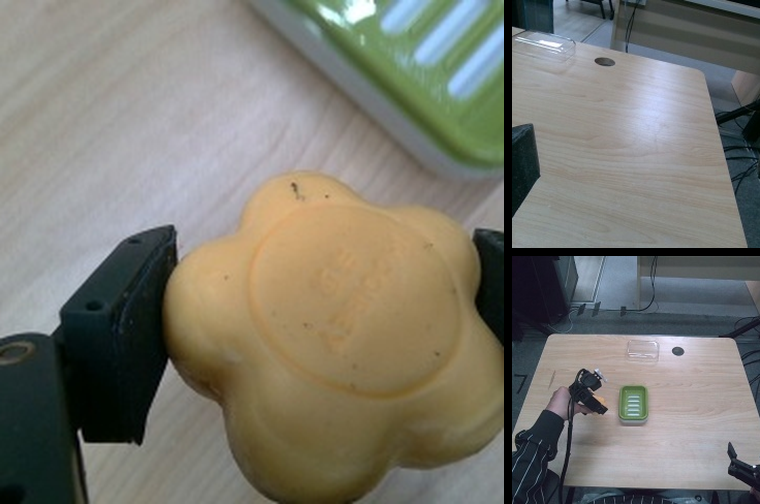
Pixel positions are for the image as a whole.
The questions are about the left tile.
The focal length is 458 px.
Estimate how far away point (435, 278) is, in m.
0.07
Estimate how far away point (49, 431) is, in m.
0.05
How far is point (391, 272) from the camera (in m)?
0.07
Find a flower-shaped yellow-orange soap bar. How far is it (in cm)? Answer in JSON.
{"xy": [339, 335], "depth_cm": 6.7}
